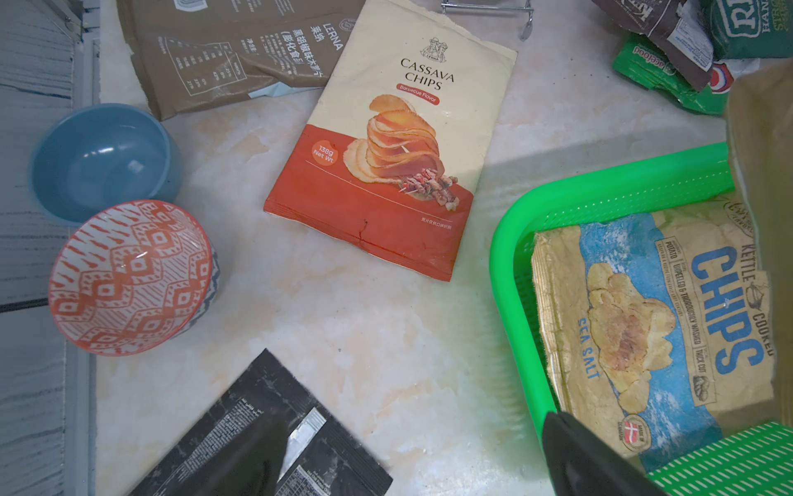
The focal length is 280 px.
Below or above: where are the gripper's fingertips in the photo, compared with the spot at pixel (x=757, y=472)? Above
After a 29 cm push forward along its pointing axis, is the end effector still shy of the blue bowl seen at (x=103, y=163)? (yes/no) No
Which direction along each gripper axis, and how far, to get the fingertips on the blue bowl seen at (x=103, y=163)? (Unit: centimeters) Left 29.3 cm, up 4.7 cm and forward 21.9 cm
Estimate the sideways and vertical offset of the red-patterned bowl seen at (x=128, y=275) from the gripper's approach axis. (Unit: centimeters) Left 23.7 cm and down 2.9 cm
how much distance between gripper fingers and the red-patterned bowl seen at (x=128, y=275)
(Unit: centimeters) 27.9 cm
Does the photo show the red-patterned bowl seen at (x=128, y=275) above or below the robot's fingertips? Above
